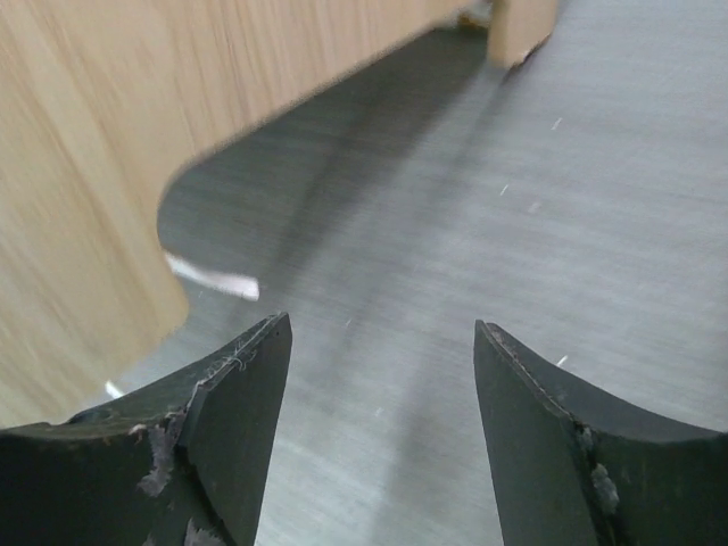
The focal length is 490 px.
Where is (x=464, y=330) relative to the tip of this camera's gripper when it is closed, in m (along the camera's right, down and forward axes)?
(0.048, 0.013, 0.107)

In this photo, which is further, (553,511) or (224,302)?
(224,302)

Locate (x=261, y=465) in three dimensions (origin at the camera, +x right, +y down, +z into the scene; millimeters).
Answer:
(-25, 48, 123)

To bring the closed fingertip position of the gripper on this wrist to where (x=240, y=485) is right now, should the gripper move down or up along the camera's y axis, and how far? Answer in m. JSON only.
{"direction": "down", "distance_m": 0.028}

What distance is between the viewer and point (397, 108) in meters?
0.362

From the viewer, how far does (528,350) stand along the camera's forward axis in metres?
0.114

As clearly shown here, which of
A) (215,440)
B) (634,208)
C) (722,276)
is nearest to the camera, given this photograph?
(215,440)

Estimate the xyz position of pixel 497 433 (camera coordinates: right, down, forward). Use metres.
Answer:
(0.032, 0.039, 0.116)

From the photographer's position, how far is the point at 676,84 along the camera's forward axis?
0.294m

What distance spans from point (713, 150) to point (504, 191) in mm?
116

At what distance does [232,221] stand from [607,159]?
250mm

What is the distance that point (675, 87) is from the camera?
0.964ft

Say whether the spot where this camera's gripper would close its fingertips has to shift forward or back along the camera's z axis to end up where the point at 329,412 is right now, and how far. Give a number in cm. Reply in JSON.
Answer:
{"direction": "forward", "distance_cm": 10.8}

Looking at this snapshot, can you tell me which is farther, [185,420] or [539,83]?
[539,83]

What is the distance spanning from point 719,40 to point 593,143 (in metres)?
0.114

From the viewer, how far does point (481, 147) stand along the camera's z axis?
318mm

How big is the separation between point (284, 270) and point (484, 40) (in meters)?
0.233

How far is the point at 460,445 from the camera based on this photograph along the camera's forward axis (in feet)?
0.747

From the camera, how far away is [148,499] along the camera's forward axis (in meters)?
0.065

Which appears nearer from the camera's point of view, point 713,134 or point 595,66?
point 713,134

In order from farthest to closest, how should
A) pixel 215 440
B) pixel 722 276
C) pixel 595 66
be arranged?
pixel 595 66 > pixel 722 276 > pixel 215 440

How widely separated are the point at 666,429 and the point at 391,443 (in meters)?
0.186

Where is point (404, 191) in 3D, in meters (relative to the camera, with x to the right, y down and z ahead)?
(0.026, -0.053, 0.318)

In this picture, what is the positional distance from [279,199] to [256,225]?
25mm

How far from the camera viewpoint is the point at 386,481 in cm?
23.0

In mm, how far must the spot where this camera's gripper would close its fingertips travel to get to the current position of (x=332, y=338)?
133

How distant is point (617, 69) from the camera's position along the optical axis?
1.036 feet
